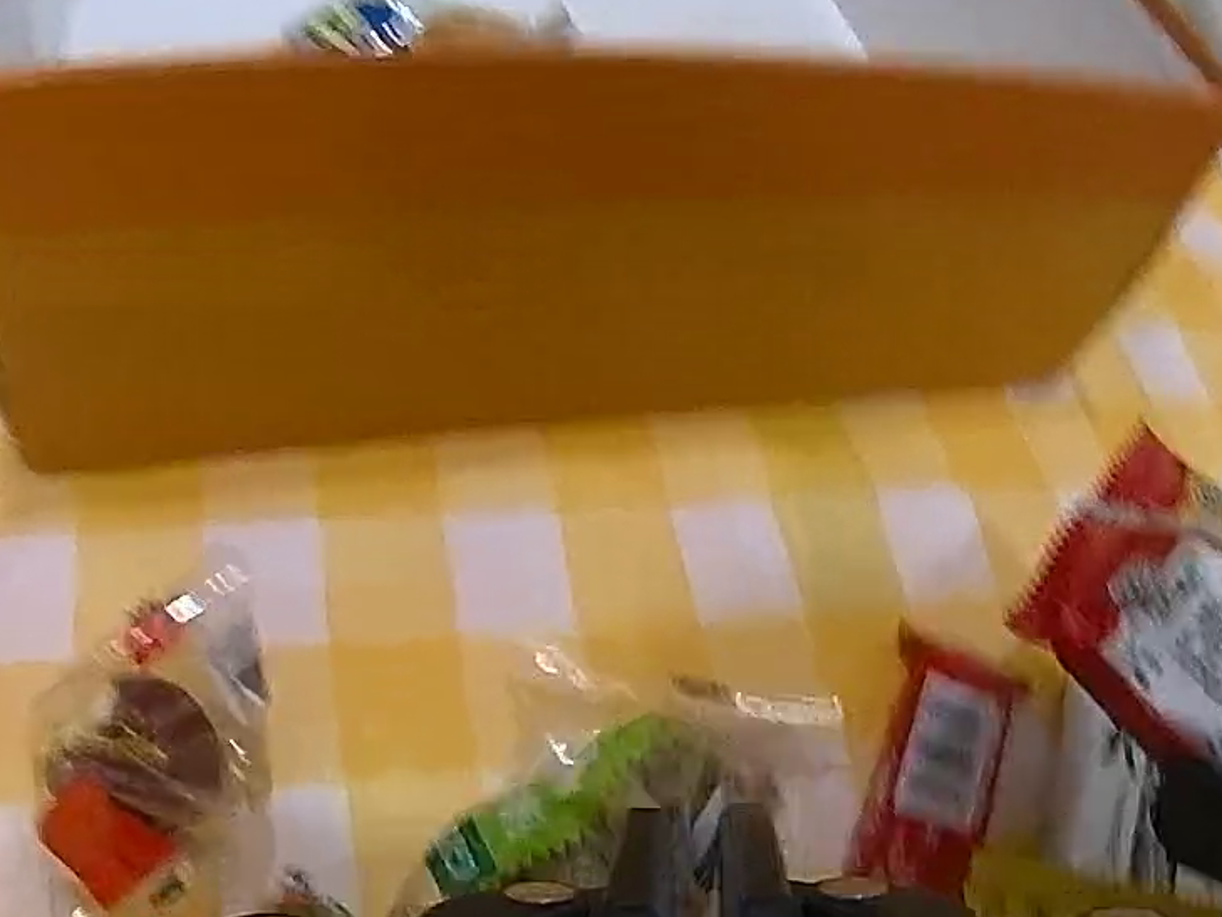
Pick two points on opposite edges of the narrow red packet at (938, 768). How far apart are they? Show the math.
Actual span ~ 2.6 cm
Endpoints: (885, 754), (998, 785)
Apparent span = sqrt((998 - 885)**2 + (785 - 754)**2) = 117 px
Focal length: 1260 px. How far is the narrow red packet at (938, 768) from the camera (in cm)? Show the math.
Depth = focal length * actual span / apparent span = 1260 * 2.6 / 117 = 28.0 cm
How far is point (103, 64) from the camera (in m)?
0.182
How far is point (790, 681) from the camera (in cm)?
28.9
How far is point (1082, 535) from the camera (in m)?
0.205
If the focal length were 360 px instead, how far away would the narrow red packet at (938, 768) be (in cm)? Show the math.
Depth = focal length * actual span / apparent span = 360 * 2.6 / 117 = 8.0 cm
